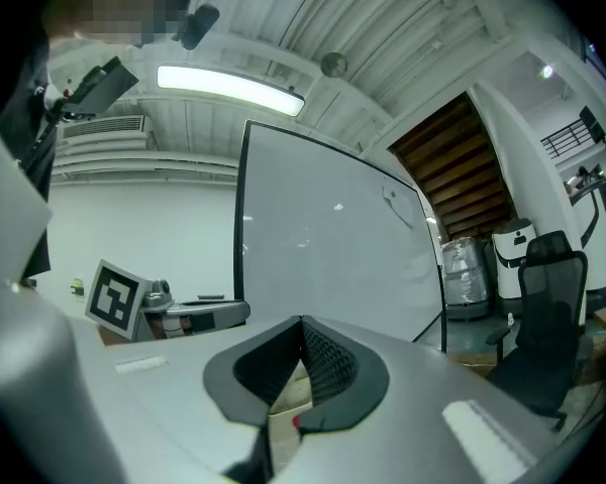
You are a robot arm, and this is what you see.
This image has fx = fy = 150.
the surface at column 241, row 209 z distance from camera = 0.377m
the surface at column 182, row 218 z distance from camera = 1.585m
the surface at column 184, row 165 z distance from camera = 1.431m
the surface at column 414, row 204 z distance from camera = 0.905m
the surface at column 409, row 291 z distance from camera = 0.624m
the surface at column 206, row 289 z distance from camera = 1.520m
